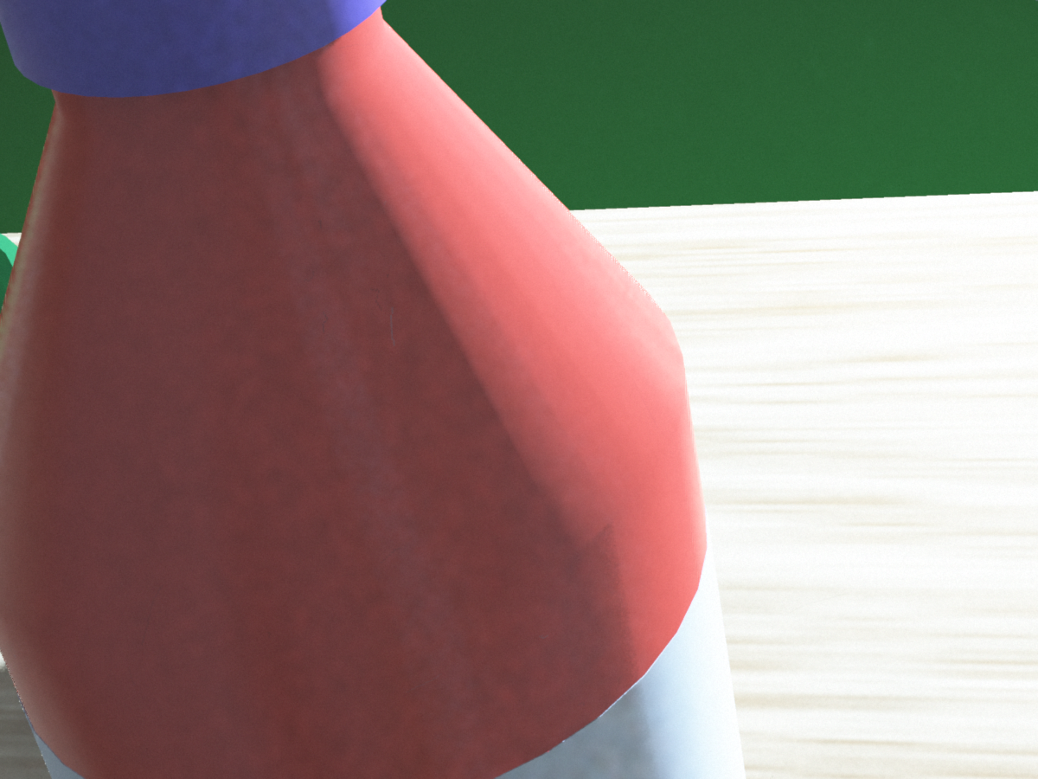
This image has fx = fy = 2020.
### How far do you reckon the surface at (426, 274) is from the surface at (382, 6) (centimeters)?
~336.6 cm

### Is the surface at (633, 196) less than 100 cm out from the lens? Reply YES or NO.
NO

### Say which is more distant from the camera: the surface at (310, 430) or the surface at (21, 129).
the surface at (21, 129)

### Tell me the distance from the viewpoint to the surface at (426, 274). Answer in centimeters.
~15.0 cm

### quick check: the surface at (382, 6) or the surface at (630, 480) closer to cam?
the surface at (630, 480)

